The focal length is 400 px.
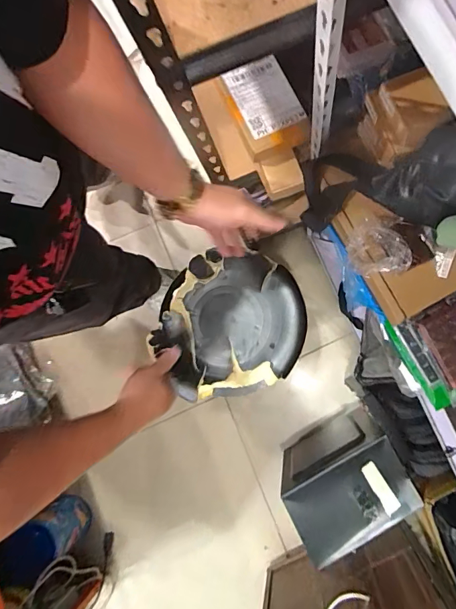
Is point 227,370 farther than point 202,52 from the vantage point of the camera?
Yes

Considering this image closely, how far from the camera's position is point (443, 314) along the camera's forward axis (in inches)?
22.45

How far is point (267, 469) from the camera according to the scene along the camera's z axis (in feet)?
4.276

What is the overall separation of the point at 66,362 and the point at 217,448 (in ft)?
1.684

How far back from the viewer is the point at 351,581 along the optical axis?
963mm

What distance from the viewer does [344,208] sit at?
593 millimetres

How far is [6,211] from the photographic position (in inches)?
12.89

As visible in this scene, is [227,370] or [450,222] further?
[227,370]

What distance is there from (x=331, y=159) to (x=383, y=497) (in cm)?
72.5

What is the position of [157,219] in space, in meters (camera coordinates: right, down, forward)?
(-0.229, -0.301, 1.396)

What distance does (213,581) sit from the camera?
4.154 ft

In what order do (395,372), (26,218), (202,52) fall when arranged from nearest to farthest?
(26,218)
(202,52)
(395,372)

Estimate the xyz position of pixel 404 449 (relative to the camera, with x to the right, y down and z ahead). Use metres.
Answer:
(0.400, 0.319, 0.889)

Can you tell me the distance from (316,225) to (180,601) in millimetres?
1205

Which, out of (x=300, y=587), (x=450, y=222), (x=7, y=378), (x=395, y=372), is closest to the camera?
(x=450, y=222)

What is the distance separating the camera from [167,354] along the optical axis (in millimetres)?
694

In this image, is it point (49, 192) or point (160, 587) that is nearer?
point (49, 192)

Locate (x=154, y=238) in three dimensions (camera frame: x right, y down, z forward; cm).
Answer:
(-23.3, -23.1, 138.4)

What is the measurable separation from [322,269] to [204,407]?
0.570 metres

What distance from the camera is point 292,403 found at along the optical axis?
1284mm

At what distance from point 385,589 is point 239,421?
0.568m

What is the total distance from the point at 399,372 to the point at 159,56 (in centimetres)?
58.5

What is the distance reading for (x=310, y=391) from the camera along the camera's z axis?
1.275m
